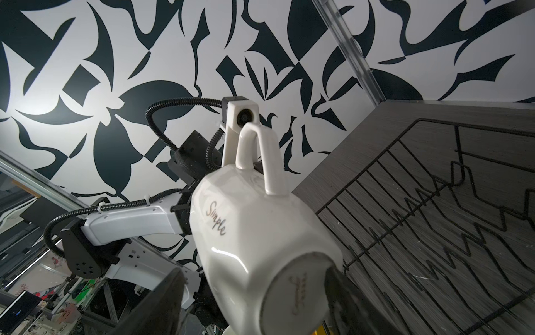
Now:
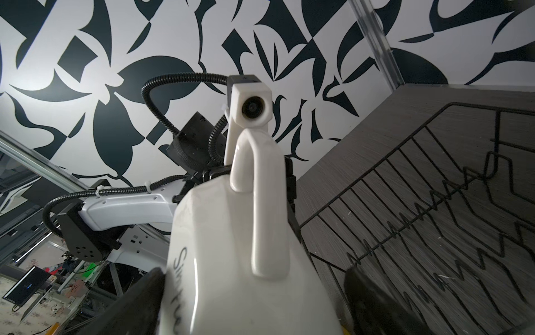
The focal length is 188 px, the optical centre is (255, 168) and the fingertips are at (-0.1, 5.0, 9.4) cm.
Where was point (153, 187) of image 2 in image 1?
[152, 200]
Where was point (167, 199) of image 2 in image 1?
[166, 209]
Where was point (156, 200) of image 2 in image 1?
[155, 212]
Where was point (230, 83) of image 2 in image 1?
[225, 102]
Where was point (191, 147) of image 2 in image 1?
[190, 159]
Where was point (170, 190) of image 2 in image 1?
[168, 202]
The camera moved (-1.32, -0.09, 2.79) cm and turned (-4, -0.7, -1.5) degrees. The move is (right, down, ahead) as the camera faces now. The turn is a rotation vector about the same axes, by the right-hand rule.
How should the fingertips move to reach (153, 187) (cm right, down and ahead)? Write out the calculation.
Match in image 1: (152, 200)
Lens distortion: small
With the camera's turn undone = (152, 200) rotated by (4, 0.7, 1.5) degrees = (155, 184)
Disparity in y = 184 - 187 = -3 px, too small to triangulate
Depth ≈ 30.1 cm
Right of the camera ≈ -16.4 cm
Down from the camera ≈ 2.8 cm
Offset = (right, down, depth) - fingertips = (-16.4, 2.8, 30.1) - (-0.1, 5.0, 9.4) = (-16.3, -2.2, 20.7) cm
Between the fingers? no
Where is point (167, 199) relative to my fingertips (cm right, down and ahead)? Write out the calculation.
Match in image 1: (166, 209)
Lens distortion: small
With the camera's turn undone = (166, 209) rotated by (4, 0.7, 1.5) degrees = (169, 193)
Disparity in y = 193 - 199 = -6 px, too small to triangulate
Depth ≈ 28.4 cm
Right of the camera ≈ -13.3 cm
Down from the camera ≈ 4.3 cm
Offset = (right, down, depth) - fingertips = (-13.3, 4.3, 28.4) - (-0.1, 5.0, 9.4) = (-13.2, -0.7, 19.0) cm
Between the fingers? no
